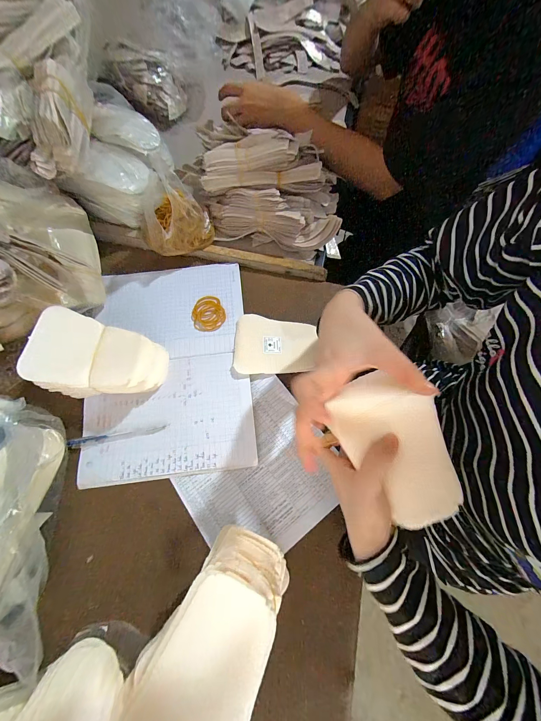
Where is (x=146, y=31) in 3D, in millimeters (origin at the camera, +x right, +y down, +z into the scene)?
(-277, -734, 592)

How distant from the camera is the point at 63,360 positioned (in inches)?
13.54

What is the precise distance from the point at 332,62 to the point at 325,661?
1.213 meters

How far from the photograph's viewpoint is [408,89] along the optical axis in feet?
1.794

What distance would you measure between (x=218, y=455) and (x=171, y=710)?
8.76 inches

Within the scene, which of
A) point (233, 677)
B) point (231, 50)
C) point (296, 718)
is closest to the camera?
point (233, 677)

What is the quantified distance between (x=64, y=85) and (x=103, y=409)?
17.97 inches

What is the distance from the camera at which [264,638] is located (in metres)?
0.256

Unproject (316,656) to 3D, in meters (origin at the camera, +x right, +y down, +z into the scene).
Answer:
(0.052, 0.337, 0.302)

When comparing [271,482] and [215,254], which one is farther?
[215,254]

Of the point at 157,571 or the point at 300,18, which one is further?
the point at 300,18

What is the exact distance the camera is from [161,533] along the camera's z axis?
36.8 centimetres

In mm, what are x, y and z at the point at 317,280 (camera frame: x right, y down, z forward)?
(84, -143, 476)

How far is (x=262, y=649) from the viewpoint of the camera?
10.01 inches

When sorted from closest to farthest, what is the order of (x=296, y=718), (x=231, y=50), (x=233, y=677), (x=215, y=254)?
(x=233, y=677)
(x=296, y=718)
(x=215, y=254)
(x=231, y=50)

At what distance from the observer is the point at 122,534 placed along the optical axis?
35.5 cm

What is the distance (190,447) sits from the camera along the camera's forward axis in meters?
0.379

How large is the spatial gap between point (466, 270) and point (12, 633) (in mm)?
628

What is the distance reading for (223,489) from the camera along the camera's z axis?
1.190 ft

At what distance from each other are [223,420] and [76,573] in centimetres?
24.5

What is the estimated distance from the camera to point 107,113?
437mm

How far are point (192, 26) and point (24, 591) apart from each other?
1034 mm

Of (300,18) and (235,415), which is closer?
(235,415)
